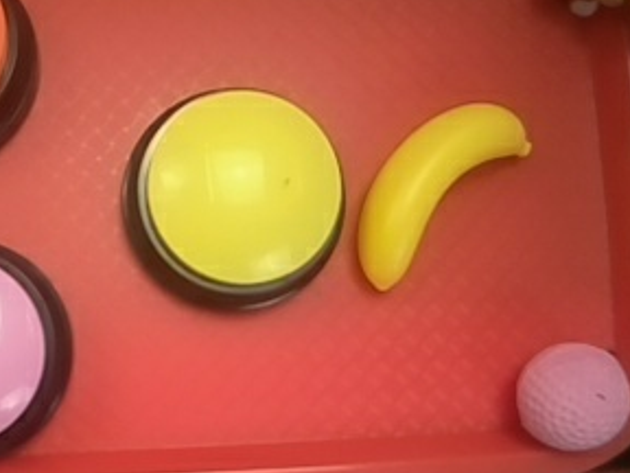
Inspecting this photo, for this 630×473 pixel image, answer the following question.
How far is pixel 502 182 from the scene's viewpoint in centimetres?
33.4

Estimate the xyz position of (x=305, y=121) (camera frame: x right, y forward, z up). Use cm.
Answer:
(-0.3, 28.0, 4.2)

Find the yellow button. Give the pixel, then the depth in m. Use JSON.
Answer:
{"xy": [243, 191], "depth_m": 0.267}

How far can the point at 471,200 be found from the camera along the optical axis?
32.9 cm

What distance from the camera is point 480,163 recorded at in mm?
333

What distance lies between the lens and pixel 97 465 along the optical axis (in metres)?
0.26

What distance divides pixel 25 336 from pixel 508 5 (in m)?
0.25

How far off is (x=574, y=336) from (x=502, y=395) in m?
0.04

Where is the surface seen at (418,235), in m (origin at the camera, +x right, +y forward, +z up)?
(0.040, 0.301, 0.000)

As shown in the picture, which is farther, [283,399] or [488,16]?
[488,16]

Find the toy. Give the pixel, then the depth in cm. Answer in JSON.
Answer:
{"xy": [429, 187], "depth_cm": 30.0}

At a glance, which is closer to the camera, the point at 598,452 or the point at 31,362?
the point at 31,362

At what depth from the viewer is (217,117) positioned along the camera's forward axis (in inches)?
10.67

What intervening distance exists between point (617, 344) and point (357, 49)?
0.547 feet

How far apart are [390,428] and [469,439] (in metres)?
0.03

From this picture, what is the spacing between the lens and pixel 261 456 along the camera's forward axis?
28.1 centimetres

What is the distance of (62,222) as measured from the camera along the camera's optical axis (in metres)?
0.28

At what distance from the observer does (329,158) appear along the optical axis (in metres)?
0.28

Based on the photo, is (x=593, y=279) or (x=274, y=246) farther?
(x=593, y=279)
